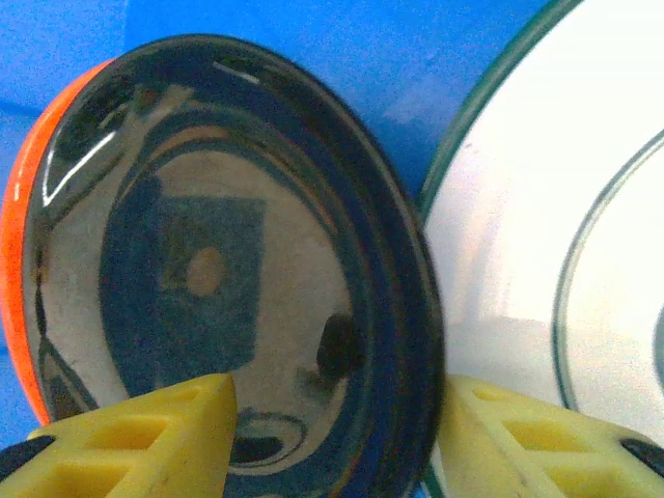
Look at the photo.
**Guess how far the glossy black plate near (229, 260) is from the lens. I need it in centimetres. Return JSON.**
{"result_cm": 11}

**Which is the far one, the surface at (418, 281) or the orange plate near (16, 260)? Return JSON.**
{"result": "orange plate near (16, 260)"}

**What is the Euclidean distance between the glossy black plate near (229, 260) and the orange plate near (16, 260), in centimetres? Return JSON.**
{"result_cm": 9}

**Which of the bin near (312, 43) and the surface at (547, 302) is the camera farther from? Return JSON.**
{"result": "bin near (312, 43)"}

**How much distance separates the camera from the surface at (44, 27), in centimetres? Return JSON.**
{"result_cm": 15}

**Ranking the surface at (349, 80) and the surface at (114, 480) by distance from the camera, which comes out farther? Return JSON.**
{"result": "surface at (349, 80)"}

